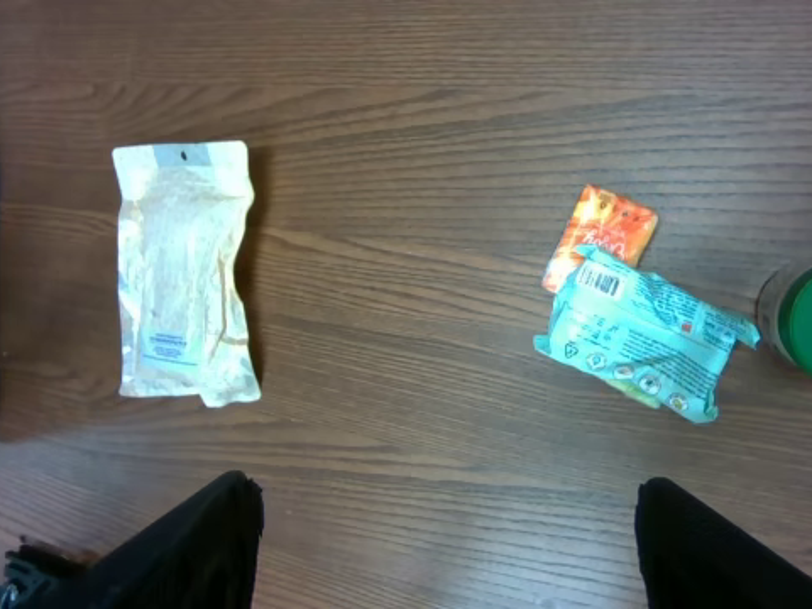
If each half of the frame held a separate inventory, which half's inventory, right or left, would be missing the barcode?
left

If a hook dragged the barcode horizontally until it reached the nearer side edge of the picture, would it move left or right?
right

